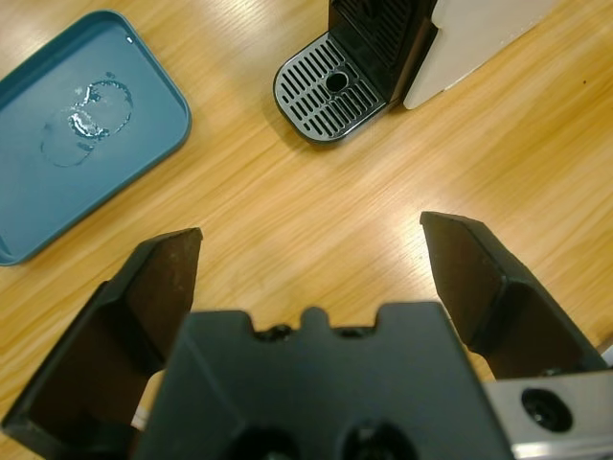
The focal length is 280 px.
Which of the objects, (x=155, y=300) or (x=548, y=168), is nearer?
(x=155, y=300)

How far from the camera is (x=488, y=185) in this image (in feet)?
0.857

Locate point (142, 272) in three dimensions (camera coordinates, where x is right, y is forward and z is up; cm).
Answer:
(-4.8, 8.0, -0.7)

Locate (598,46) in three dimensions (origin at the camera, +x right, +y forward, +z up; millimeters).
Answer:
(288, 269, 204)

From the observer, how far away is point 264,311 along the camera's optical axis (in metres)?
0.257

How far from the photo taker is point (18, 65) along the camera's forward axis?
26.2cm

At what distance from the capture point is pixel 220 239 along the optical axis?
10.32 inches

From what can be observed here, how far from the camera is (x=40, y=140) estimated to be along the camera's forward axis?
0.883 ft

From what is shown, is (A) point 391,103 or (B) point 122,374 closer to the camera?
(B) point 122,374

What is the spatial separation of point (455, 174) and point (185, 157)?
253mm

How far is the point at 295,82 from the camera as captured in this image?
24.3 cm

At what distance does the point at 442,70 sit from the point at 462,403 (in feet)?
0.818

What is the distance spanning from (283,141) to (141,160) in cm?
13.4

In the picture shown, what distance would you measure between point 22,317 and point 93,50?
0.877 feet

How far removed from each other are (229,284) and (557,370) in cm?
23.6

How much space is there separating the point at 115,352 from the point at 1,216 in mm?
321

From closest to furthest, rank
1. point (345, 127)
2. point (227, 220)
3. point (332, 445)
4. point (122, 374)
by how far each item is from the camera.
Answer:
point (332, 445)
point (122, 374)
point (345, 127)
point (227, 220)

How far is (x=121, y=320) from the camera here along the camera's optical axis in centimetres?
7.3

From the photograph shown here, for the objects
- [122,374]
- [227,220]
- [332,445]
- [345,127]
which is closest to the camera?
[332,445]

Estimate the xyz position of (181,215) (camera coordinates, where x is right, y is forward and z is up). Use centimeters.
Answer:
(-12.2, 26.4, 3.1)

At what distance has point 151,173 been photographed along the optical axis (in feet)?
0.878

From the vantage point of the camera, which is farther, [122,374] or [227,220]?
[227,220]

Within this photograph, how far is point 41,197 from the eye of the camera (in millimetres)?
265
